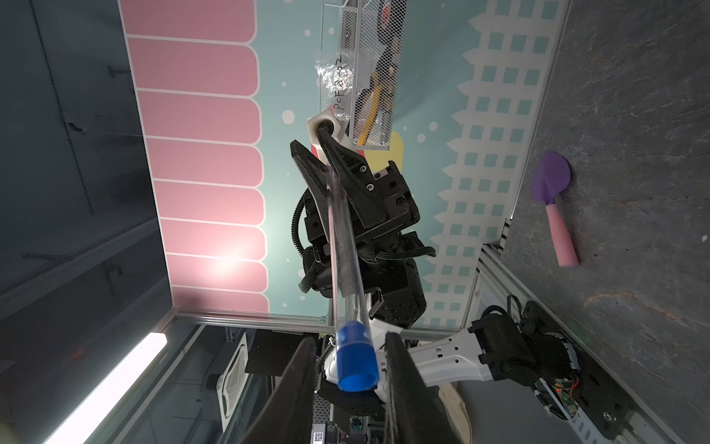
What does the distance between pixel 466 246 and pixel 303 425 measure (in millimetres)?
722

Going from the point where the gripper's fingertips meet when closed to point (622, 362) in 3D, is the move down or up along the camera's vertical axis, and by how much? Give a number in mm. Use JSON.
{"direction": "down", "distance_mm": 137}

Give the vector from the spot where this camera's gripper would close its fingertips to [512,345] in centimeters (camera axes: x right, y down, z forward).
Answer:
(24.8, 13.5, 28.3)

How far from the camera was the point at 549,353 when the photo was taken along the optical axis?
392 mm

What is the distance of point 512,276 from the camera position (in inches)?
22.46

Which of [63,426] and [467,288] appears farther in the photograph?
[467,288]

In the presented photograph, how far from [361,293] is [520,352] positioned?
16.17 inches

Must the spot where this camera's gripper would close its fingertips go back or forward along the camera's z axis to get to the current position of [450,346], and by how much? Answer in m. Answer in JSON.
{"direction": "forward", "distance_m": 0.324}

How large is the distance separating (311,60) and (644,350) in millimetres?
721

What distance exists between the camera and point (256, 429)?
0.200 ft

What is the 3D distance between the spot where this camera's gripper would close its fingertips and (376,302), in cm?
23.6

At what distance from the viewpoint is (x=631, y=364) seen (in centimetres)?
32.6

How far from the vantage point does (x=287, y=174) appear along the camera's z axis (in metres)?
0.657

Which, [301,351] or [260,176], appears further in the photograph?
[260,176]

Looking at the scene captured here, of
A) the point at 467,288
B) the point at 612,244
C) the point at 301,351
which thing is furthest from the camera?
the point at 467,288

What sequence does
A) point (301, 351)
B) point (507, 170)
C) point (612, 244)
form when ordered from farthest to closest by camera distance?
point (507, 170), point (612, 244), point (301, 351)

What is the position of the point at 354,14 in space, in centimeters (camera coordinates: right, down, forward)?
(1.1, -37.3, 49.6)

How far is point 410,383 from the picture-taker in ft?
0.237

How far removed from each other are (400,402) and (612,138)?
505 millimetres

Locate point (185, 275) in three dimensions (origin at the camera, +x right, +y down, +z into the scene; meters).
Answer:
(-0.505, 0.173, 0.764)

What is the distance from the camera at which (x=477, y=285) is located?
2.345 feet

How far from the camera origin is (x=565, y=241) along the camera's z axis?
1.360ft

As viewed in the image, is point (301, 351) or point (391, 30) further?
point (391, 30)

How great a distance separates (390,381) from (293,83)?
2.063ft

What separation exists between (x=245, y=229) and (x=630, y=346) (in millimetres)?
779

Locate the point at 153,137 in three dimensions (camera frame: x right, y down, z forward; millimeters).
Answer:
(-503, -185, 638)

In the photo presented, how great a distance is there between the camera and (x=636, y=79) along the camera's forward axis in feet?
1.122
